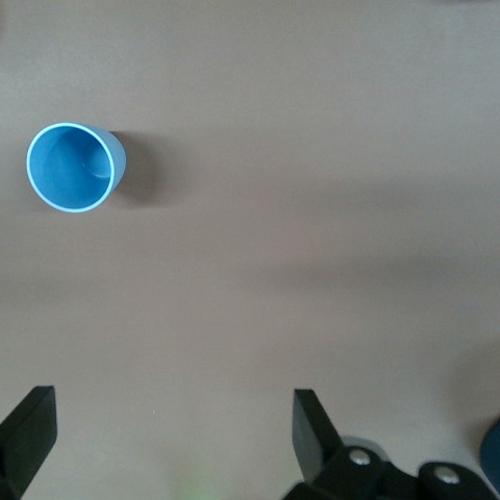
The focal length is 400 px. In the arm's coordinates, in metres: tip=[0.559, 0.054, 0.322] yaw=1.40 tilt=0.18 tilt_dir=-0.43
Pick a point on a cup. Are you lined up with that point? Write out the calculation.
Cup: pixel (75, 161)
Where the gripper would land: (205, 222)
Error right in the image ≈ -0.141 m
Error up in the image ≈ 0.072 m
Image right, in the arm's axes = (cos(yaw), sin(yaw)) = (cos(1.40), sin(1.40)) = (0.170, 0.985)
Image up, in the arm's axes = (-sin(yaw), cos(yaw)) = (-0.985, 0.170)
Move = error right × image right + error up × image up = -0.141 × (0.170, 0.985) + 0.072 × (-0.985, 0.170) = (-0.095, -0.127) m
Target = tip + move = (0.559, 0.054) + (-0.095, -0.127) = (0.464, -0.073) m
Distance to move = √((-0.095)² + (-0.127)²) = 0.159 m
Lined up (within 0.02 m)? 0.159 ≥ 0.02, so no
